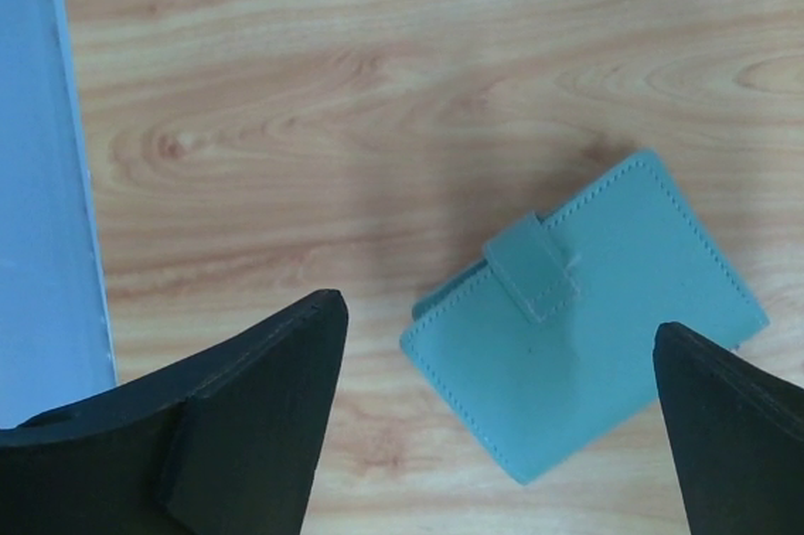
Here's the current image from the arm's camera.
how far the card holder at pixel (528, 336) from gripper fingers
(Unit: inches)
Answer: The card holder at pixel (528, 336) is located 2.2 inches from the end effector's fingertips.
